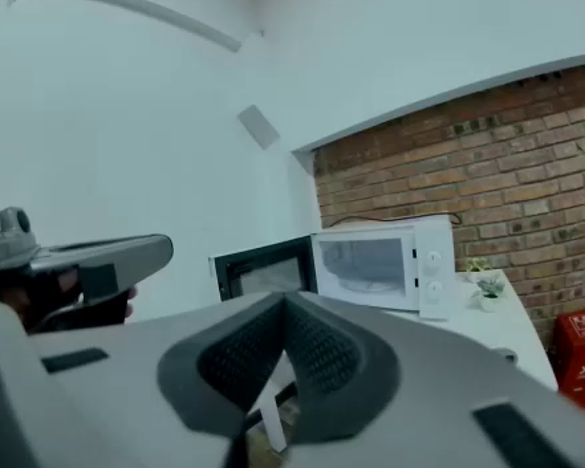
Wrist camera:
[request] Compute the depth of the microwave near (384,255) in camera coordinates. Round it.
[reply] About 0.81 meters.
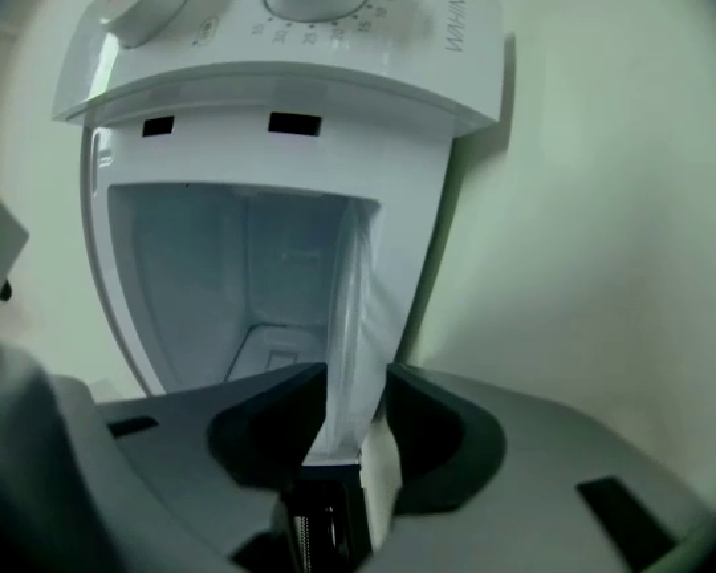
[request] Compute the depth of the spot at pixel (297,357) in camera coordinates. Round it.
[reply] About 0.39 meters.
